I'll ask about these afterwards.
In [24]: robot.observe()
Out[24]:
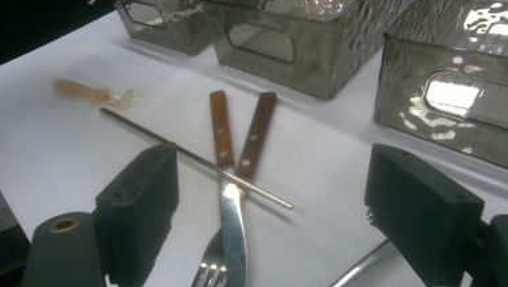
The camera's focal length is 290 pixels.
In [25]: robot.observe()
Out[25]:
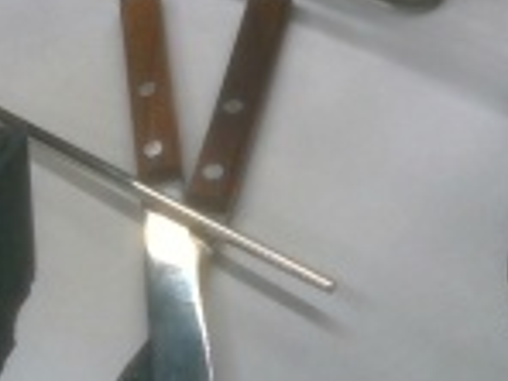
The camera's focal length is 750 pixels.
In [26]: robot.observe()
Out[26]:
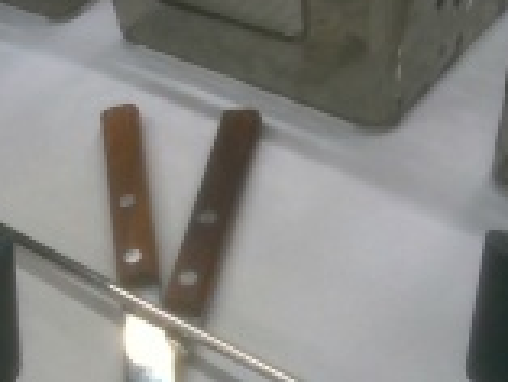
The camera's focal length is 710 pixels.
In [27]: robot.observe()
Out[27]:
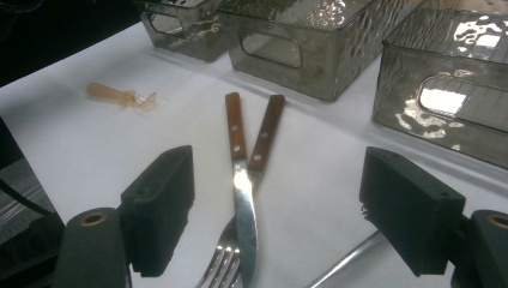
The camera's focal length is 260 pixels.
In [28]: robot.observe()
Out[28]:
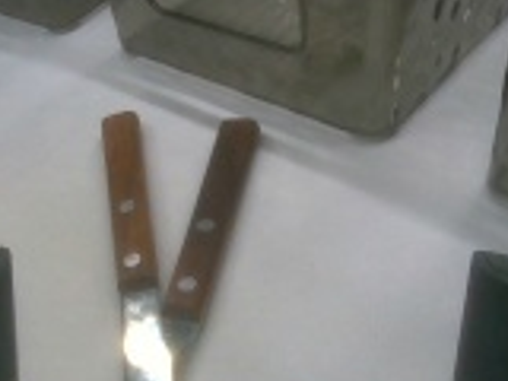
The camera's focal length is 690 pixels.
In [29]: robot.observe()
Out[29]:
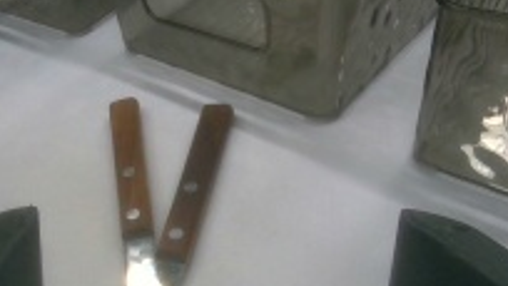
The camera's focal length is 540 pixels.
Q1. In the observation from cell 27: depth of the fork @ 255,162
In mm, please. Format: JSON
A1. {"result_mm": 218}

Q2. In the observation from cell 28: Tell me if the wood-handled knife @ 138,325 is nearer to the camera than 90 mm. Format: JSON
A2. {"result": false}

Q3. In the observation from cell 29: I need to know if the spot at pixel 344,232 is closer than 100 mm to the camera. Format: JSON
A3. {"result": false}

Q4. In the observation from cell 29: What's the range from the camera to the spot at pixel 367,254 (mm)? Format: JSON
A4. {"result_mm": 219}

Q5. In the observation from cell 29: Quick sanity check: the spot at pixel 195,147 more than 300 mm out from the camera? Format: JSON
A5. {"result": false}

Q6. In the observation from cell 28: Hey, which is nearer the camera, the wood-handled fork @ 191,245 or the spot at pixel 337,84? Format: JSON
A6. {"result": "wood-handled fork @ 191,245"}

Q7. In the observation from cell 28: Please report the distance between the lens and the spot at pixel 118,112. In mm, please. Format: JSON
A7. {"result_mm": 293}

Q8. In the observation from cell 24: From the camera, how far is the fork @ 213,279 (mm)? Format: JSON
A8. {"result_mm": 169}

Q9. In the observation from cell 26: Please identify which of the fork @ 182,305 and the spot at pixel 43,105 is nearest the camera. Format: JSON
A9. {"result": "fork @ 182,305"}

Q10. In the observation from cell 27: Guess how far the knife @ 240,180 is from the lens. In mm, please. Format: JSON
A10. {"result_mm": 213}

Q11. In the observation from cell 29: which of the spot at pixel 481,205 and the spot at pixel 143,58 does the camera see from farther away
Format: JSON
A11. {"result": "spot at pixel 143,58"}

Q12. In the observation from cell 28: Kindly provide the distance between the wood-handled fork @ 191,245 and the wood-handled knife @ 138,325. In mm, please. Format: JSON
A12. {"result_mm": 34}

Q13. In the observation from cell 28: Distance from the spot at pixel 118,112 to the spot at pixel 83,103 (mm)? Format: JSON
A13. {"result_mm": 35}

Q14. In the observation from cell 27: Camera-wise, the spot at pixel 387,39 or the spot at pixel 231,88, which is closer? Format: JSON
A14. {"result": "spot at pixel 387,39"}

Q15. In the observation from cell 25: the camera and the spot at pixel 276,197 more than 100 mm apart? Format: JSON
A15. {"result": true}

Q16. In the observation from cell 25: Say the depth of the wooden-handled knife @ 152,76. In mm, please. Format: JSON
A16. {"result_mm": 249}

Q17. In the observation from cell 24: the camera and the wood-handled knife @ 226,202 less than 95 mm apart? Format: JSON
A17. {"result": false}

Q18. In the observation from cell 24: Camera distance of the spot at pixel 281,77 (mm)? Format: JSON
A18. {"result_mm": 286}

